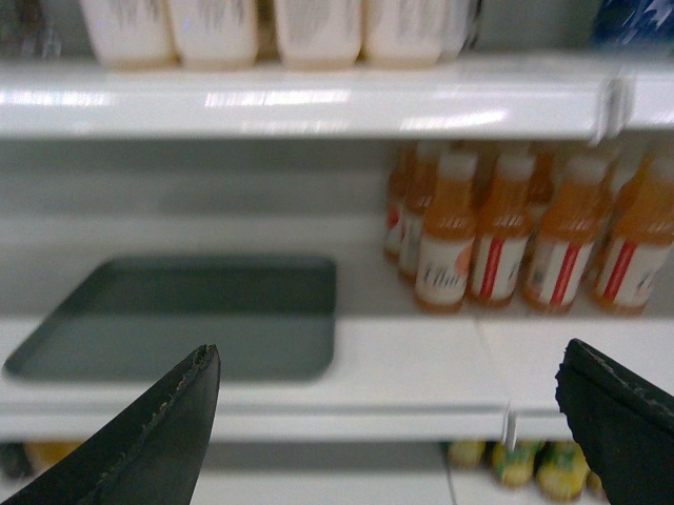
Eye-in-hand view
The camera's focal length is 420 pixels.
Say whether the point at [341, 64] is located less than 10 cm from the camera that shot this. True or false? false
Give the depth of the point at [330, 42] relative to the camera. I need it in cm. Its depth is about 29.4 cm.
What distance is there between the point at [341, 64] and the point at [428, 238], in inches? Roughly 9.2 in.
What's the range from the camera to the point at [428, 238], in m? Estimated at 0.481 m.
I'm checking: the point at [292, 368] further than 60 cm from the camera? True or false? false
